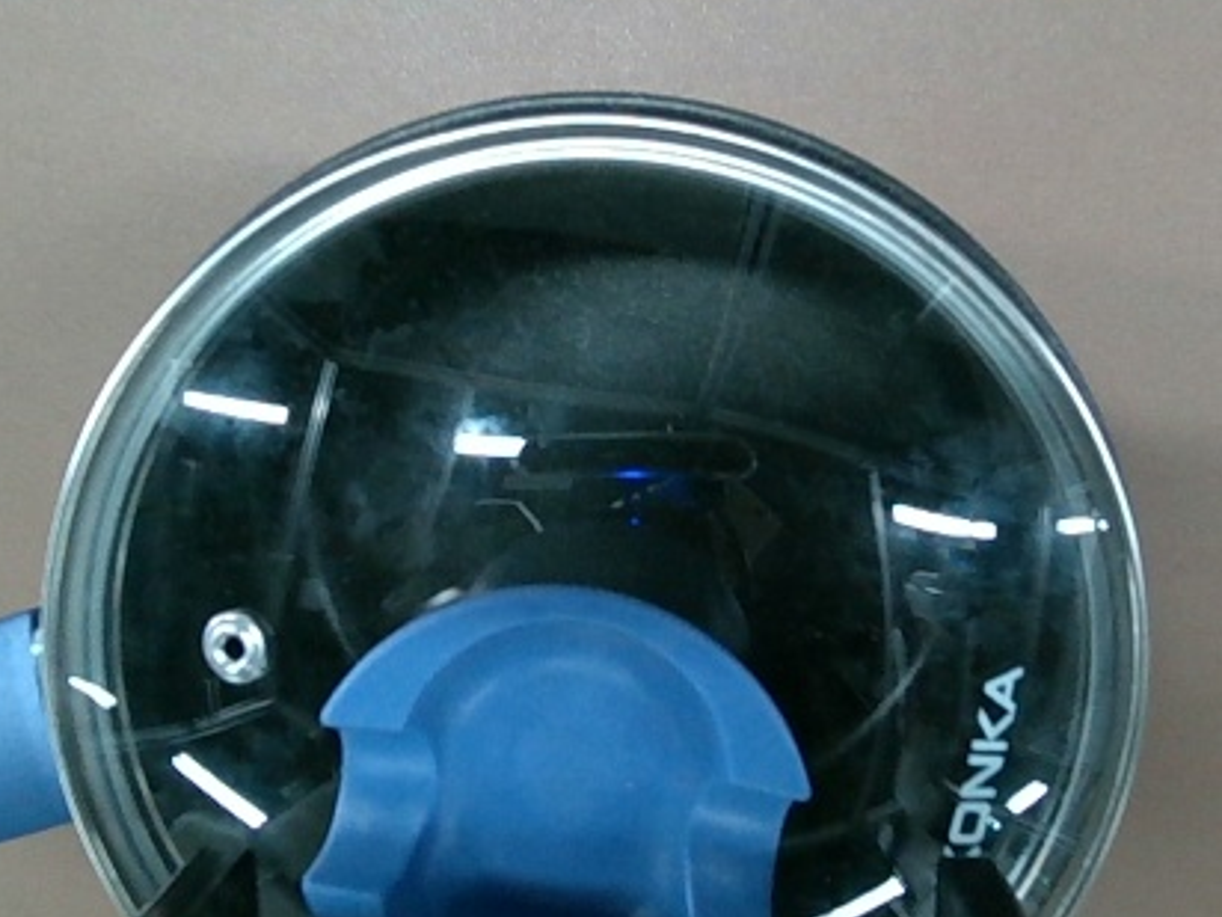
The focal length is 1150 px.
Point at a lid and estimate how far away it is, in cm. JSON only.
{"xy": [594, 532], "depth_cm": 17.0}
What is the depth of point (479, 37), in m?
0.242
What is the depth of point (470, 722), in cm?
13.6
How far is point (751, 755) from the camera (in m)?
0.135
